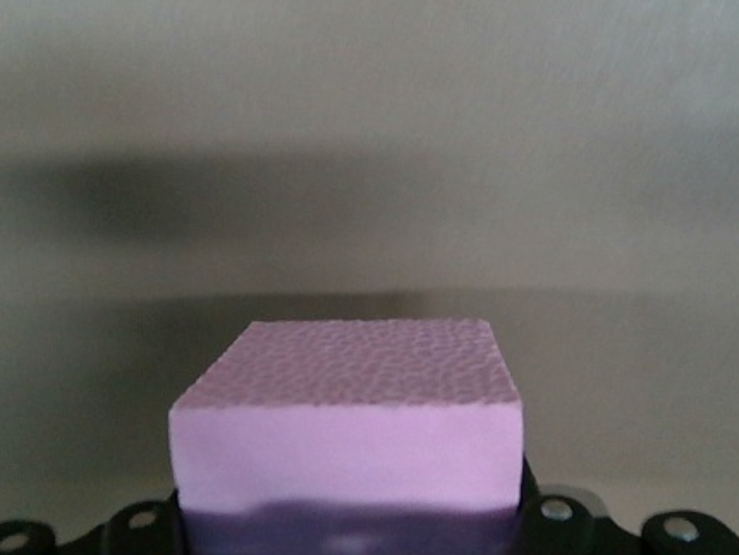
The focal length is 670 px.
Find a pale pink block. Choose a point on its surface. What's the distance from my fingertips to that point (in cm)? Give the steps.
Where the fingertips would meet: at (367, 444), depth ~ 16.4 cm
Pale pink block: at (390, 413), depth ~ 10.8 cm
Forward = object depth - fingertip depth = 10.8 - 16.4 = -5.6 cm
Right of the fingertips ~ 0.7 cm
Down from the fingertips ~ -2.6 cm
Distance = sqrt(forward**2 + right**2 + down**2) = sqrt((-5.6)**2 + 0.7**2 + (-2.6)**2) = 6.2 cm
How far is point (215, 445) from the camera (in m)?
0.109
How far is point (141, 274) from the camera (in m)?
0.228
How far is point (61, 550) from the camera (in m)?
0.111
